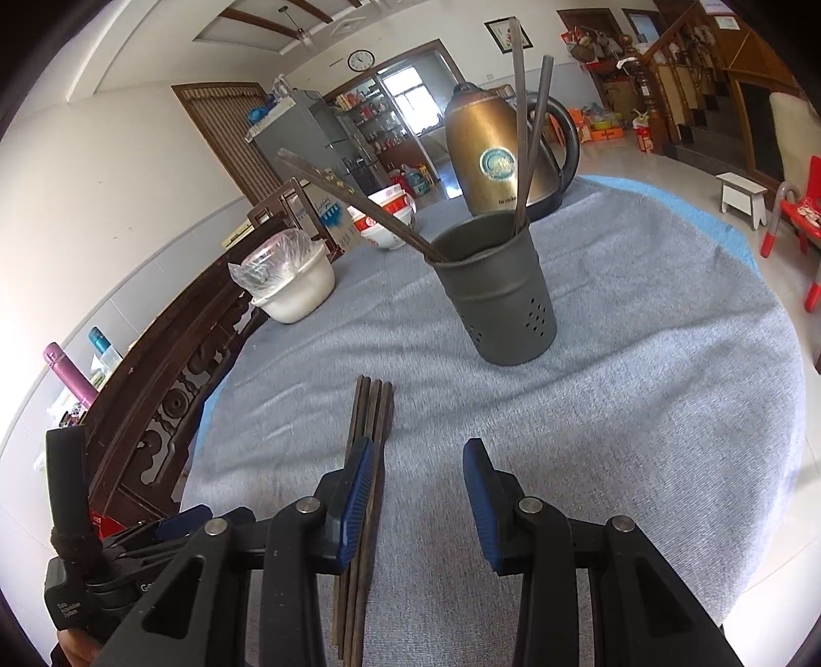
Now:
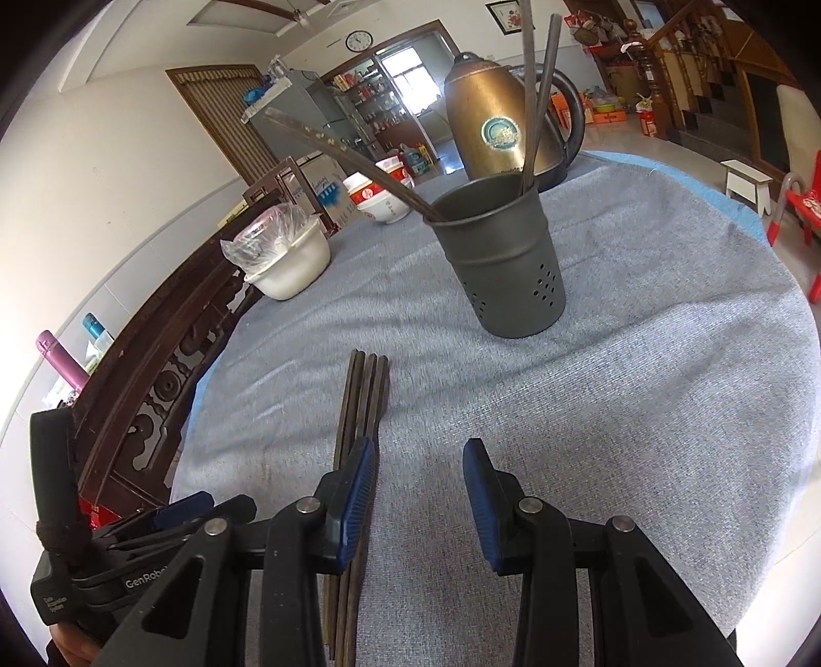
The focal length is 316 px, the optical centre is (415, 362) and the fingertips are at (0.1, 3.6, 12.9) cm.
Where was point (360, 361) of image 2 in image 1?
[366, 386]
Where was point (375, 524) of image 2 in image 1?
[381, 535]
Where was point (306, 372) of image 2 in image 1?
[314, 395]
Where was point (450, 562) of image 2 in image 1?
[449, 568]
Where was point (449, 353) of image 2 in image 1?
[448, 379]
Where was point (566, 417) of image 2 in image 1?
[554, 437]
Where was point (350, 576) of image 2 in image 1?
[358, 582]
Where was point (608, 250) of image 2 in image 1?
[598, 279]
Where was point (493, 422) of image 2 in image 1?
[488, 443]
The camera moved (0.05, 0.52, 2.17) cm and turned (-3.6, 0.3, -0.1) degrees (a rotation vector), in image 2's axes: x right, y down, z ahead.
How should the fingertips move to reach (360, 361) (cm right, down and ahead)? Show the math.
Match in image 1: (366, 386)
Lens distortion: small
Without the rotation = (366, 386) rotated by (3.6, -0.3, 0.1) degrees = (364, 366)
Shift in y = 366 - 361 = 5 px, too small to triangulate
Estimated depth ≈ 28.1 cm
Right of the camera = (x - centre x) × depth / focal length = (360 - 415) × 28.1 / 316 = -4.9 cm
Down from the camera = (y - centre y) × depth / focal length = (361 - 362) × 28.1 / 316 = -0.1 cm
From the fingertips = (right, down, depth) - fingertips = (-4.9, -0.1, 28.1) - (0.1, 3.6, 12.9) = (-5.0, -3.7, 15.2) cm
Between the fingers? no
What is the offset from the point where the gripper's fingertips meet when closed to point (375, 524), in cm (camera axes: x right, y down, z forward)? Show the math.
Match in image 1: (381, 535)
Lens distortion: too large to triangulate
Estimated depth ≈ 17.5 cm
Right of the camera ≈ -2.5 cm
Down from the camera ≈ 9.9 cm
From the fingertips = (right, down, depth) - fingertips = (-2.5, 9.9, 17.5) - (0.1, 3.6, 12.9) = (-2.6, 6.3, 4.6) cm
Between the fingers? no
